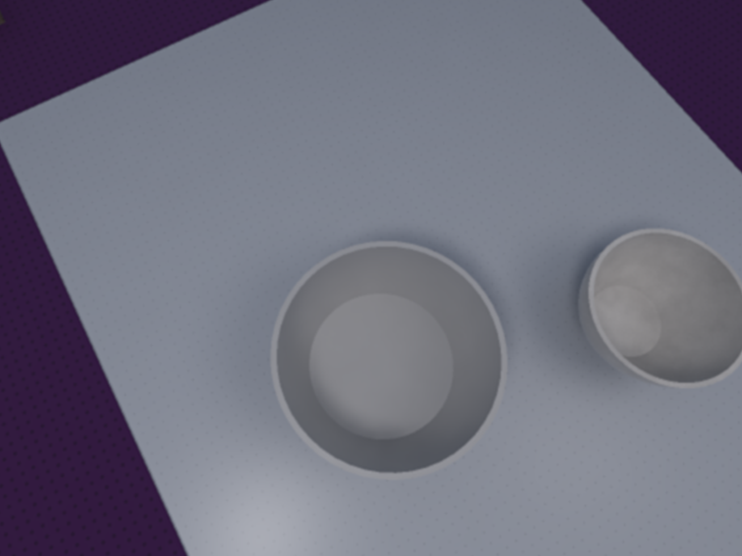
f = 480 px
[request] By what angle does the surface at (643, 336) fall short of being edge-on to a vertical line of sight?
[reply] 90 degrees
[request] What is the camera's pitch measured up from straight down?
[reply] 17 degrees
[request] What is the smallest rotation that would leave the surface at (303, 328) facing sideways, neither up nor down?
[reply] 19 degrees
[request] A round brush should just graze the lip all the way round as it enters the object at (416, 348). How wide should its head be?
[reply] 15.6 centimetres
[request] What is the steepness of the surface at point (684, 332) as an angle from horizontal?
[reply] 56 degrees
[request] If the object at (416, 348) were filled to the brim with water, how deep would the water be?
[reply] 7.0 centimetres
